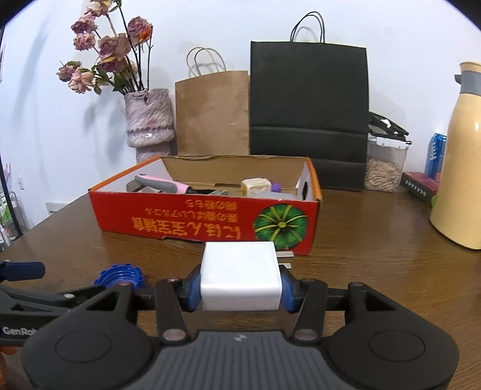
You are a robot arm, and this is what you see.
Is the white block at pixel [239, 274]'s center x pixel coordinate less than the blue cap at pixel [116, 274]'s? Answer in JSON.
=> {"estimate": "no"}
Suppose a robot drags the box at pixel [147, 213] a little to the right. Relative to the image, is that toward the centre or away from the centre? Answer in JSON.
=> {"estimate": "toward the centre"}
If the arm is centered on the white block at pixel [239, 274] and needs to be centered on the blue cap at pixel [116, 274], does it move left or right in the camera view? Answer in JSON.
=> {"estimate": "left"}
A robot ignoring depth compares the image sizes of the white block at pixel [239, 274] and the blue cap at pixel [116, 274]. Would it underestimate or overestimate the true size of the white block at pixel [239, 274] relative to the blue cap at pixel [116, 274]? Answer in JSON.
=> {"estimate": "overestimate"}
